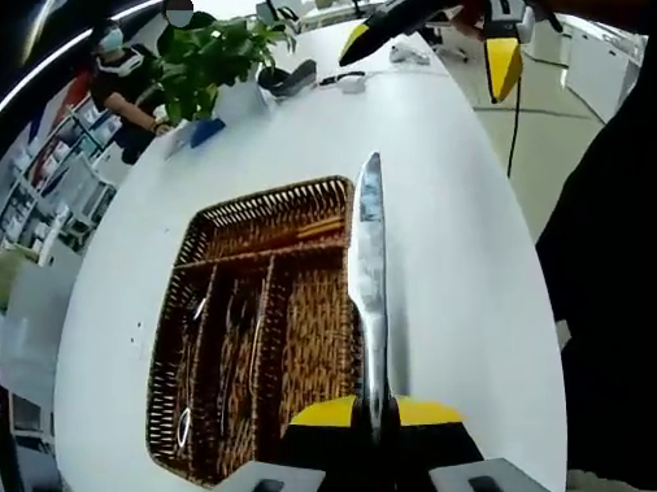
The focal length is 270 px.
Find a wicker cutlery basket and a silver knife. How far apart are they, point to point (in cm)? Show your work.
Wicker cutlery basket: at (223, 391), depth ≈ 26.3 cm
Silver knife: at (368, 240), depth ≈ 14.0 cm
Difference across the image ≈ 21.6 cm
Depth difference = 26.3 - 14.0 = 12.3 cm
Straight-line distance = √(difference across the image² + depth difference²) = √(21.6² + 12.3²) = 24.9 cm
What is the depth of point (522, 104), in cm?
143.3
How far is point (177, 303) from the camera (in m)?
0.307
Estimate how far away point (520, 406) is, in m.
0.202
